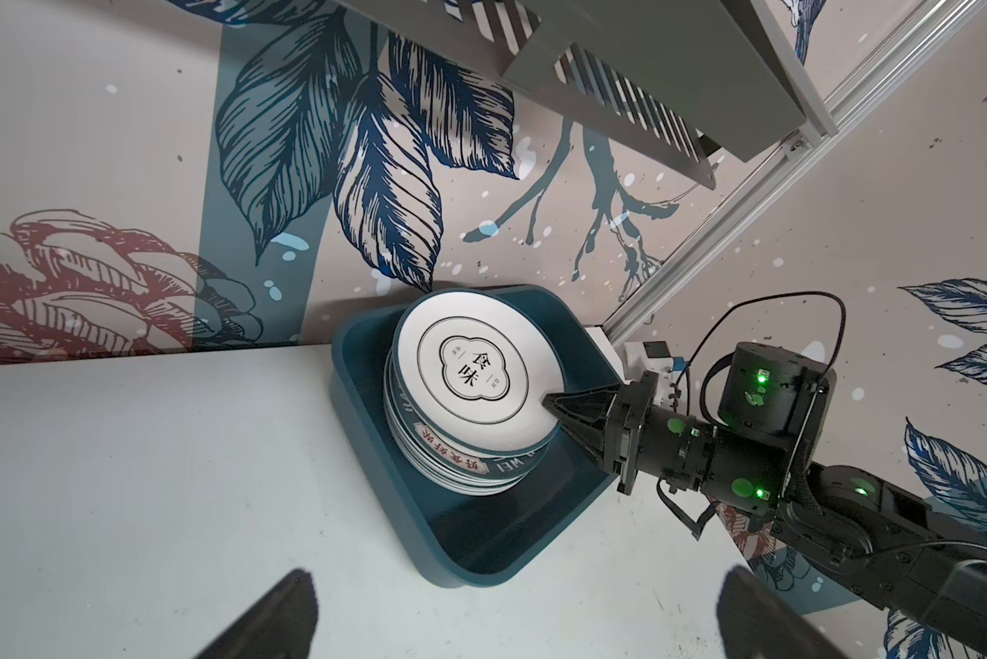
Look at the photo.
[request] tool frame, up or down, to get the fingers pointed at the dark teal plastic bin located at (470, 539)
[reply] down
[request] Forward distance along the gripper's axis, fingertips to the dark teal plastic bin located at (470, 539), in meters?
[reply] approximately 0.216 m
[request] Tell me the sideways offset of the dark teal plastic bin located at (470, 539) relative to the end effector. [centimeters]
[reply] 3.9 cm to the left
